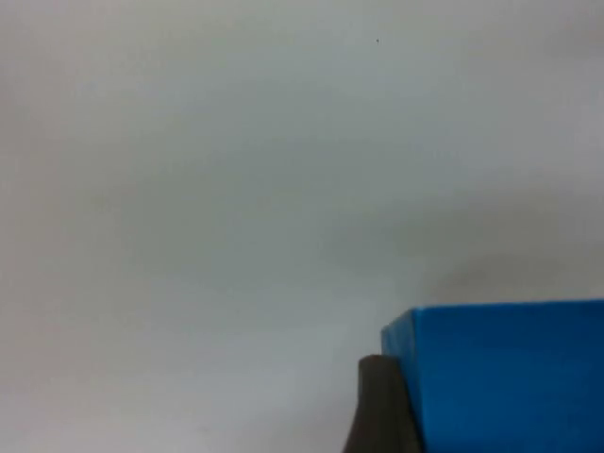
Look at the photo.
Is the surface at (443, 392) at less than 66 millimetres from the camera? No
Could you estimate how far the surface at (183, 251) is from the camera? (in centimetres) Approximately 19.7 centimetres
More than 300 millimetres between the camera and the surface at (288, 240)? No
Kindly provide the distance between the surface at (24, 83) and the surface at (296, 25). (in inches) Approximately 4.0 inches
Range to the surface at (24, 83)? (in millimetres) Approximately 207 millimetres
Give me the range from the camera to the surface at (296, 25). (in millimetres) Approximately 217 millimetres
